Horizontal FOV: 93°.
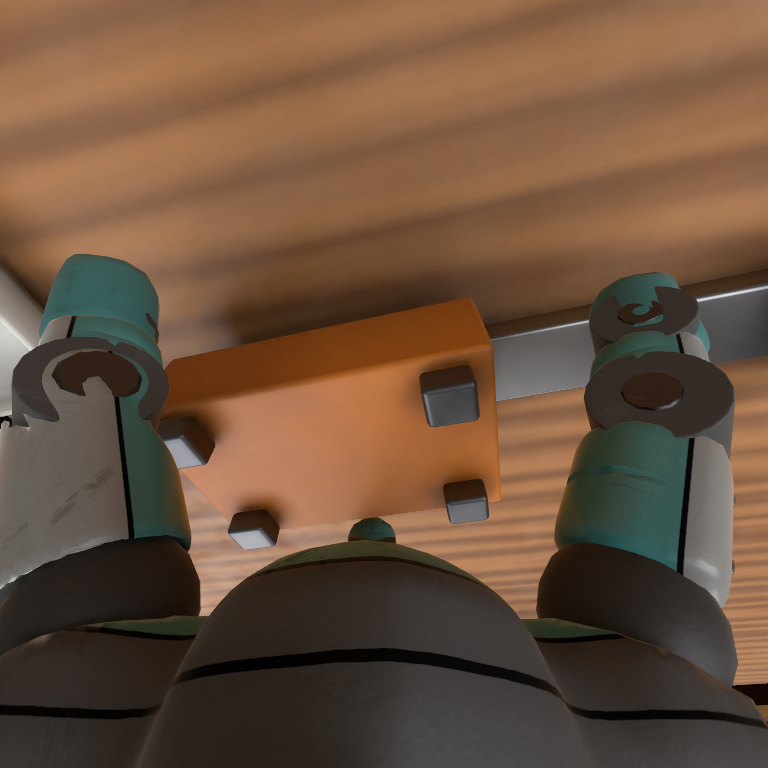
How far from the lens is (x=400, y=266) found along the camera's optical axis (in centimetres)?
13.8

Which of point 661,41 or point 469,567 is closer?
point 661,41

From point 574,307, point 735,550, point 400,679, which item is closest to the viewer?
point 400,679

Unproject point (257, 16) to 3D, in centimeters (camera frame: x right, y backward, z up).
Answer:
(-3.3, -9.6, 9.7)

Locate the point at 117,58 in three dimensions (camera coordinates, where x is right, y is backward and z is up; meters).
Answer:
(-0.074, -0.101, 0.090)

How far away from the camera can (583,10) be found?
3.75 inches

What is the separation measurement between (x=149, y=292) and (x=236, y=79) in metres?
0.07

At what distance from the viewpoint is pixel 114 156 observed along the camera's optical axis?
0.12 metres

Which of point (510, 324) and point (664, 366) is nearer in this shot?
point (664, 366)

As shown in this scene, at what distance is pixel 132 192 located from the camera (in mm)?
122

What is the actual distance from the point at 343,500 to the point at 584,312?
12.3cm

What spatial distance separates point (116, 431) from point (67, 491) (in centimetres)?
1.1

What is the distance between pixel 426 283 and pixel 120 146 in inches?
4.28

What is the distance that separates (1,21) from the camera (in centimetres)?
9.6

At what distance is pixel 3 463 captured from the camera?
57 mm

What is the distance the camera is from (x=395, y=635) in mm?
26

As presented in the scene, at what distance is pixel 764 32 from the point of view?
3.86 inches

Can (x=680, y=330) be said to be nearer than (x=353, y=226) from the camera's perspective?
Yes

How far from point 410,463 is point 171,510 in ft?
0.29

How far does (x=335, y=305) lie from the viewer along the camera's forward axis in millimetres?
148

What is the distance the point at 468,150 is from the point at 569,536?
0.370 ft

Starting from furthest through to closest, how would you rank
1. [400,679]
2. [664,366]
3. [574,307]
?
[574,307] → [664,366] → [400,679]

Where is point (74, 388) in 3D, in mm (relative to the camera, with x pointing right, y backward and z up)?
(-53, -62, -1)
